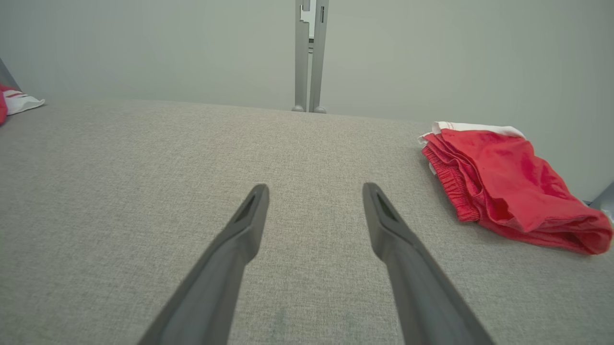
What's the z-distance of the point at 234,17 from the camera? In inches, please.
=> About 24in.
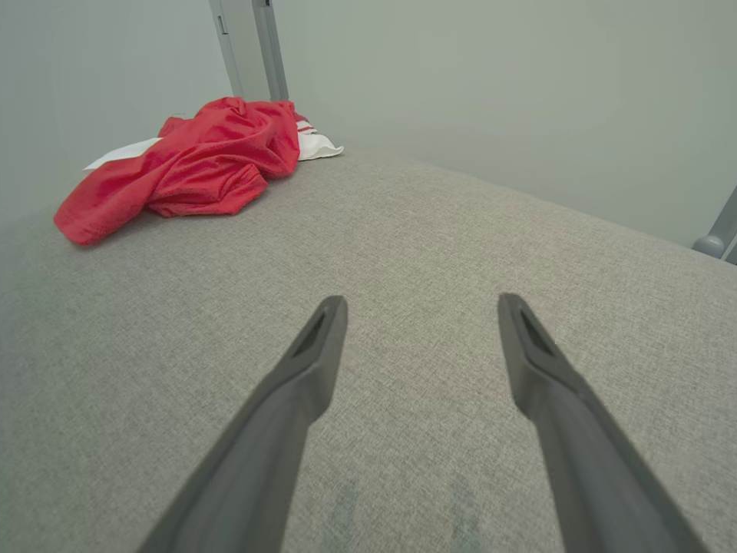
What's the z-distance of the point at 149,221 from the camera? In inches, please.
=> About 14in.
